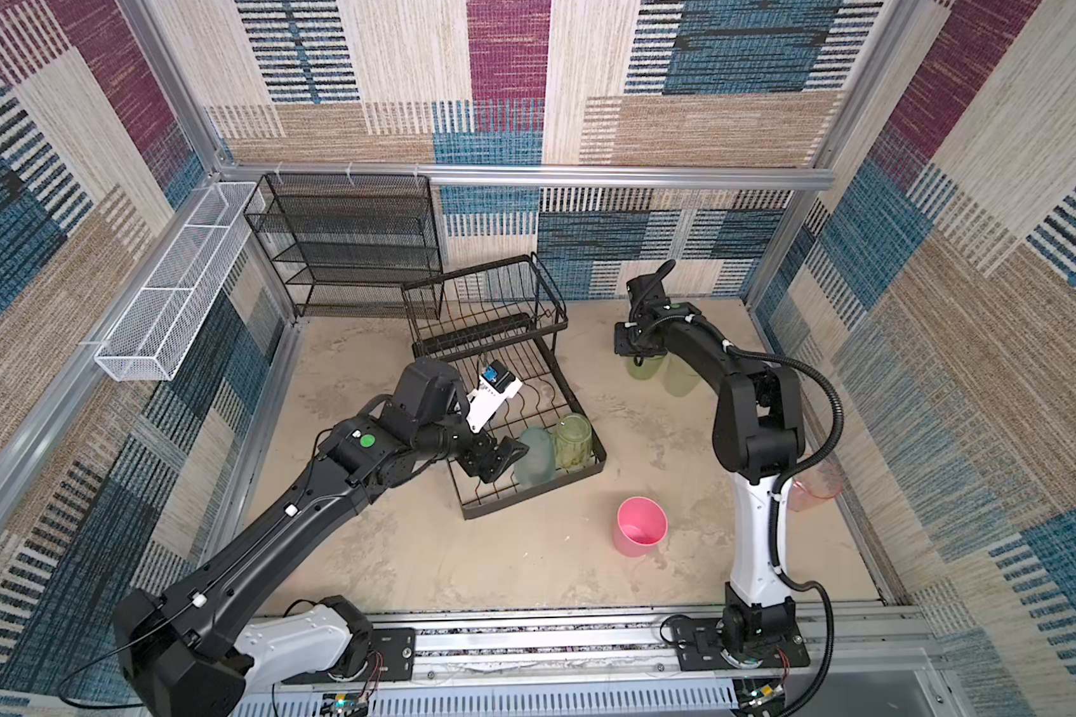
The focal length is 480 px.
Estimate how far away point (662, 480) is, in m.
0.941
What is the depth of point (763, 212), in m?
1.084
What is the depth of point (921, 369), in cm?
76.7
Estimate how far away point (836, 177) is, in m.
0.948
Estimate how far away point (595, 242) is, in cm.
114.8
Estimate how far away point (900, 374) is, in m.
0.811
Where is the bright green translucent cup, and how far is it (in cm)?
(573, 431), 89.1 cm
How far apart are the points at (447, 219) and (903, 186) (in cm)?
83.6
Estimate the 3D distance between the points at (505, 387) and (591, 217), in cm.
61.2
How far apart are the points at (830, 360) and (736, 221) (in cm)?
36.2
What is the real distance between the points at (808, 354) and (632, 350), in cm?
42.6
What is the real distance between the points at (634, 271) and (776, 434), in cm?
68.6
